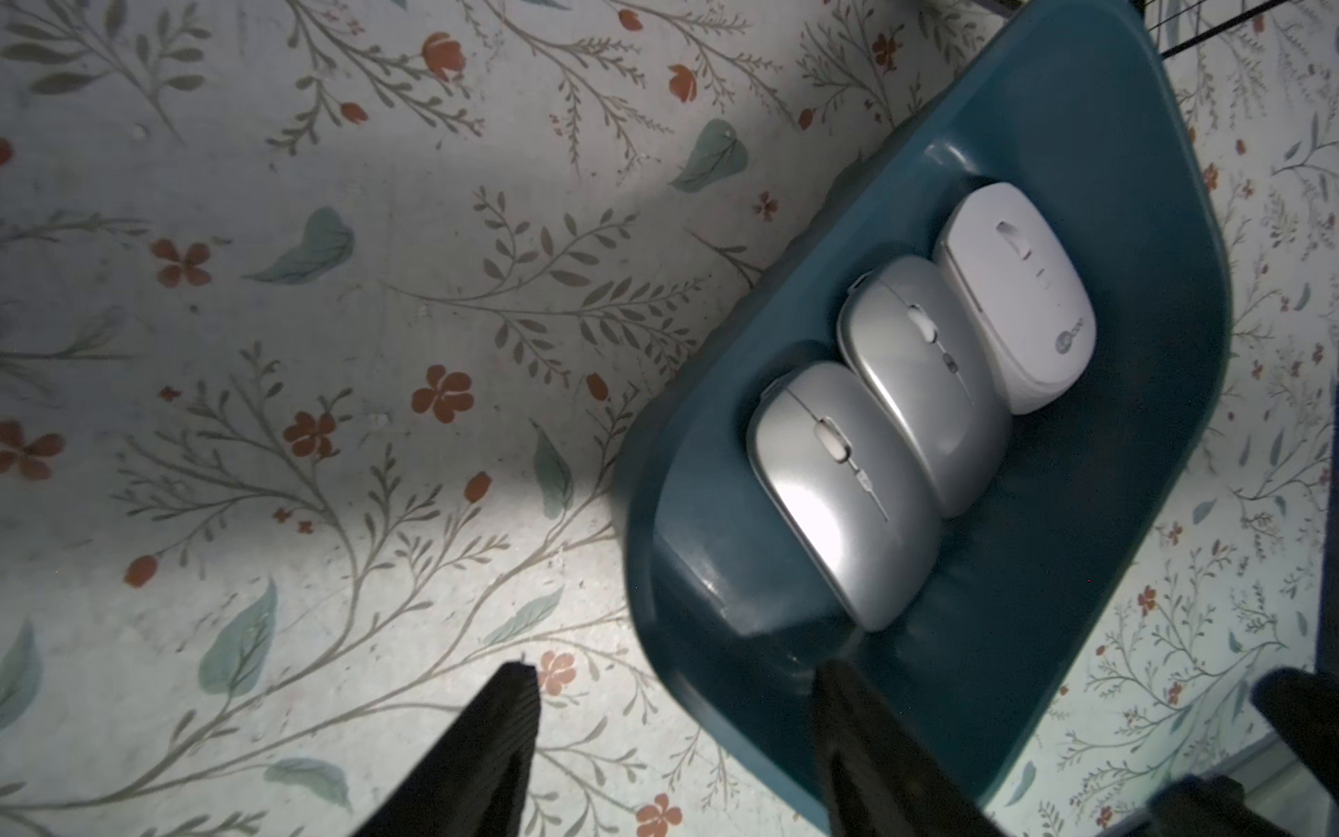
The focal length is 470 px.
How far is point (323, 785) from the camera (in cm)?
13.9
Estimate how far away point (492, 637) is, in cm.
15.4
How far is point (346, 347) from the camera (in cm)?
13.4
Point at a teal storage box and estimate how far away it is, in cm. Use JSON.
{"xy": [1057, 117], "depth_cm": 18.4}
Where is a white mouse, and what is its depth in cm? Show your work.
Location: (1001, 257)
Edge pixels: (969, 194), (1067, 389)
Size in pixels = √((1067 - 969)² + (389 - 194)²) = 218 px
Real size ≈ 8.8 cm
Depth = focal length · real size / size in pixels = 470 · 8.8 / 218 = 19.0 cm
